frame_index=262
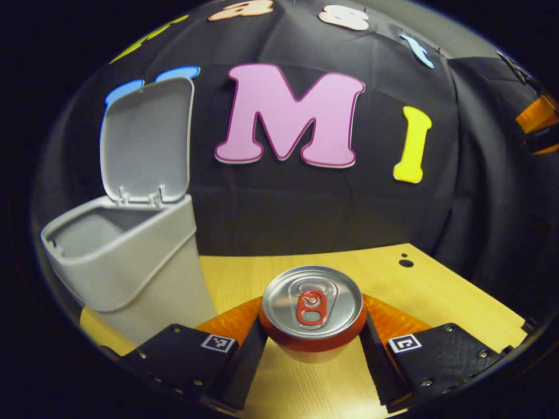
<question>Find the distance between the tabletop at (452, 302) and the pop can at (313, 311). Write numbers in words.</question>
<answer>fifty-three centimetres</answer>
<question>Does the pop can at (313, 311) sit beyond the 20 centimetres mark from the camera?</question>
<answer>no</answer>
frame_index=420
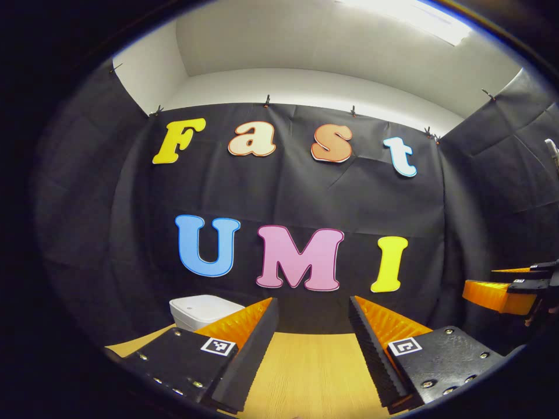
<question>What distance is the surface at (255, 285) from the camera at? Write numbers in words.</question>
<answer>seventy-four centimetres</answer>
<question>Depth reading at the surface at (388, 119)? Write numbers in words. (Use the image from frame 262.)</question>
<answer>forty-one centimetres</answer>
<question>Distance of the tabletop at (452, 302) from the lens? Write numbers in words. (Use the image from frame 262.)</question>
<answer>twenty-eight centimetres</answer>
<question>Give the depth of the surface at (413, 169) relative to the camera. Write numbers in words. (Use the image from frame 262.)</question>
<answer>forty-nine centimetres</answer>
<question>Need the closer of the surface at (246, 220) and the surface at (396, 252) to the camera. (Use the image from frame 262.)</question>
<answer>the surface at (246, 220)</answer>
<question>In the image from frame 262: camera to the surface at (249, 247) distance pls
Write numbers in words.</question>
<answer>fifty-five centimetres</answer>
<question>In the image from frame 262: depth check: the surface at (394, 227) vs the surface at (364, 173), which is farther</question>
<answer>the surface at (394, 227)</answer>
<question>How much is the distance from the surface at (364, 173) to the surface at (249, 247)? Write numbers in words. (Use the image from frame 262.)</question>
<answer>forty-two centimetres</answer>
